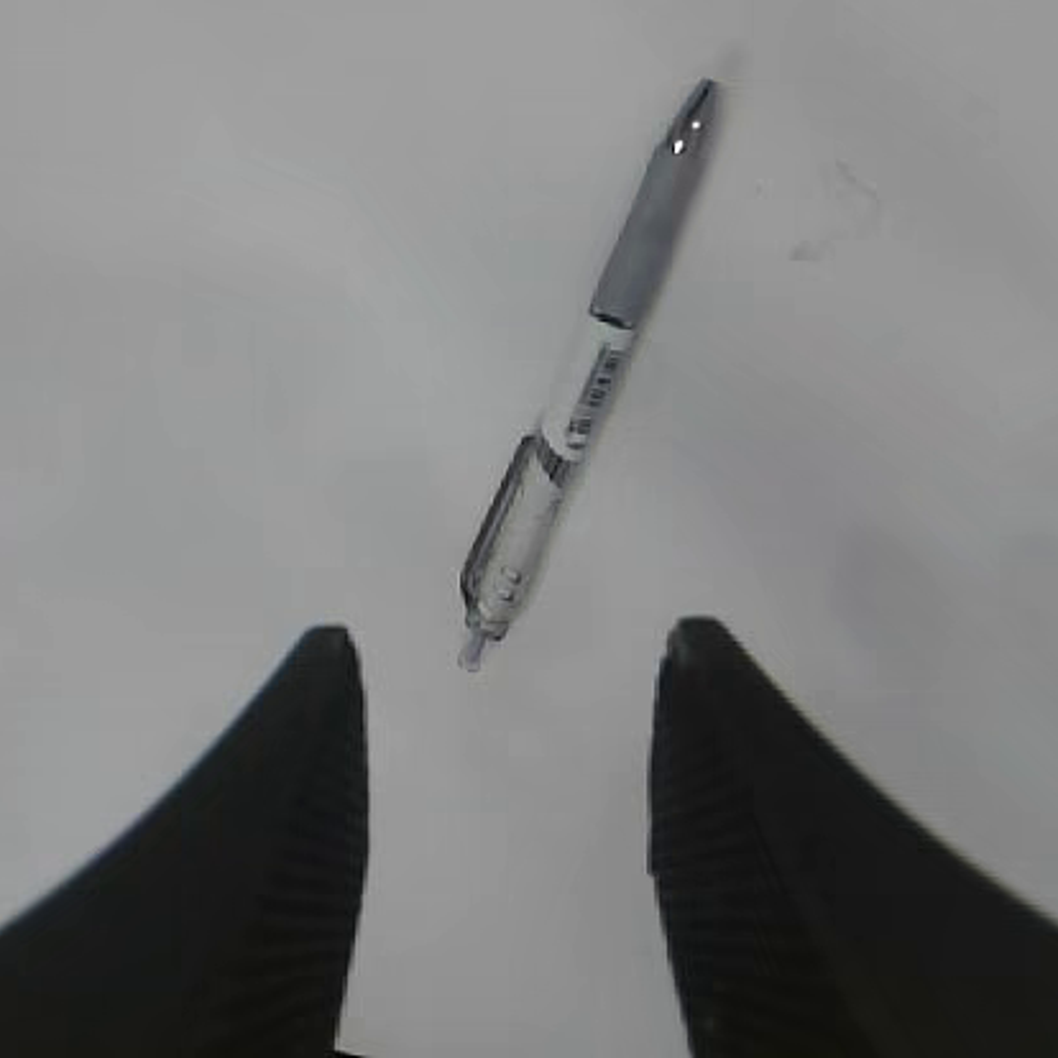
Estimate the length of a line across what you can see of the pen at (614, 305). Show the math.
True size ~ 15.7 cm
Endpoints: (460, 664), (712, 80)
Apparent size = sqrt((712 - 460)**2 + (664 - 80)**2) = 636 px
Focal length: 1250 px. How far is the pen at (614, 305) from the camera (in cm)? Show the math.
Distance from the camera = focal length * true size / apparent size = 1250 * 15.7 / 636 = 30.9 cm
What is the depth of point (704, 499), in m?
0.299
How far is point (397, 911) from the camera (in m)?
0.347
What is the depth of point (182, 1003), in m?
0.063
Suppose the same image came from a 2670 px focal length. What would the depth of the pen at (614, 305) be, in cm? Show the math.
Distance from the camera = focal length * true size / apparent size = 2670 * 15.7 / 636 = 65.9 cm
